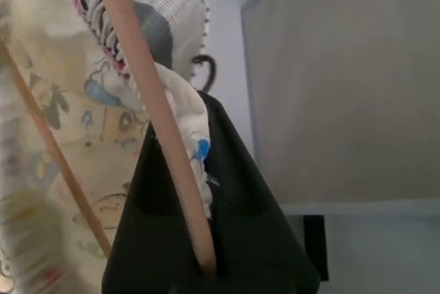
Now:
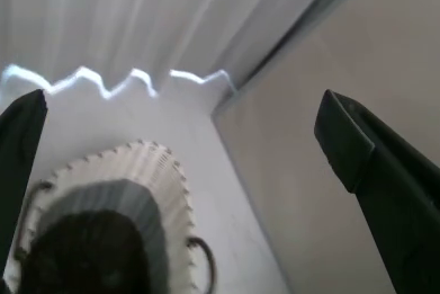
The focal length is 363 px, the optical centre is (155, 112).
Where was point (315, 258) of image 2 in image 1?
[291, 152]
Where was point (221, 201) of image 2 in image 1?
[223, 82]
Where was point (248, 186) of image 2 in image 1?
[252, 79]
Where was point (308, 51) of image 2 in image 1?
out of view
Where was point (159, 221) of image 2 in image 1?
[169, 53]
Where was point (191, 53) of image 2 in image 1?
out of view
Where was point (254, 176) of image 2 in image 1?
[262, 71]
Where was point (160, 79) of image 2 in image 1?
out of view
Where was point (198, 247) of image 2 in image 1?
[202, 66]
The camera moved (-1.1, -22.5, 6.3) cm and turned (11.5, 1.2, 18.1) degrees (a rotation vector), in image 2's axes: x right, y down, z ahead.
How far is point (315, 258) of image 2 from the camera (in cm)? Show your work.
In image 1: (291, 152)
Lens distortion: small
With the camera's turn undone = (291, 152) rotated by (-11.5, -1.2, -18.1) degrees = (304, 181)
Shift in y = 181 - 258 = -77 px
Pixels from centre = 181 - 112 = 69 px
Depth = (focal length * move down - pixels from centre * move ahead) / shift = (363 * (-22.5) - 69 * 6.3) / (-77) = (-8167.5 - 434.7) / (-77) = -8602.2 / (-77) = 111.7 cm
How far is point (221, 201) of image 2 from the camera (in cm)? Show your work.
In image 1: (223, 82)
Lens distortion: small
With the camera's turn undone = (223, 82) rotated by (-11.5, -1.2, -18.1) degrees = (214, 135)
Shift in y = 135 - 201 = -66 px
Pixels from centre = 135 - 112 = 23 px
Depth = (focal length * move down - pixels from centre * move ahead) / shift = (363 * (-22.5) - 23 * 6.3) / (-66) = (-8167.5 - 144.9) / (-66) = -8312.4 / (-66) = 125.9 cm
